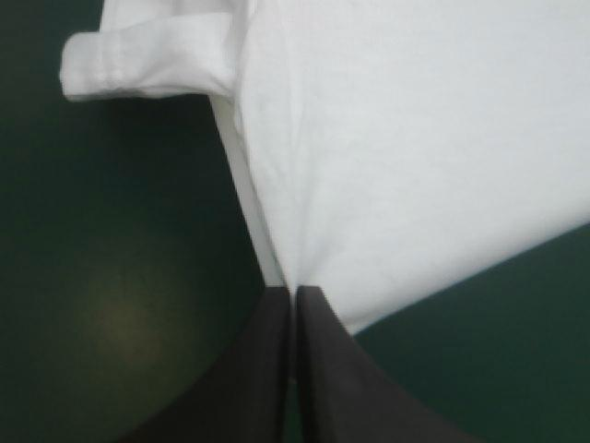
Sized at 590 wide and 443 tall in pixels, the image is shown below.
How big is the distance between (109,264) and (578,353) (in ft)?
0.64

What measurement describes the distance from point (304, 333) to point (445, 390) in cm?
11.9

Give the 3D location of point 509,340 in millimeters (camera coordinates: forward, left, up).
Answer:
(186, -88, -57)

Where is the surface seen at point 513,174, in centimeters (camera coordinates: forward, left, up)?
(18.2, -8.8, 1.0)

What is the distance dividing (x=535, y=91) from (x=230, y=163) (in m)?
0.13

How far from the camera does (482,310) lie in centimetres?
18.6

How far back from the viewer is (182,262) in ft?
0.62

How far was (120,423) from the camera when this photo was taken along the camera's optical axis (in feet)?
0.62

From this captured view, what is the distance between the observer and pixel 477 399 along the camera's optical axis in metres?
0.18

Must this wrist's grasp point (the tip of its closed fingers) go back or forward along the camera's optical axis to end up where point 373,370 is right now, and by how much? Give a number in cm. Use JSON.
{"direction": "back", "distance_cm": 4.2}

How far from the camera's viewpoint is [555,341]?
0.608 ft

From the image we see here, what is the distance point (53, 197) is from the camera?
192 mm

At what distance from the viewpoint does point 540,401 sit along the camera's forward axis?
0.600ft

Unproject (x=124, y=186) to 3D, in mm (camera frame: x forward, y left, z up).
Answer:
(191, 70, 5)

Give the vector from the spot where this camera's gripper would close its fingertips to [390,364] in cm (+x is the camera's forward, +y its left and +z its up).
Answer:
(6.5, -3.8, -3.5)

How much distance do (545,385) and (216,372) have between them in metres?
0.16

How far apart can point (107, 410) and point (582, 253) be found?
0.20 metres

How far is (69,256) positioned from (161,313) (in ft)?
0.15

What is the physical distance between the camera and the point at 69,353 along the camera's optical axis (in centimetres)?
19.2

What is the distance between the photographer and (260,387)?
73 millimetres

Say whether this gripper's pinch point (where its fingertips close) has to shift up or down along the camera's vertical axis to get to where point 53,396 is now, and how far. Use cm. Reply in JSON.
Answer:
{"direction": "down", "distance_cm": 5.0}

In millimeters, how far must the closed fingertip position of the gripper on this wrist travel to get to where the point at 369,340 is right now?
76
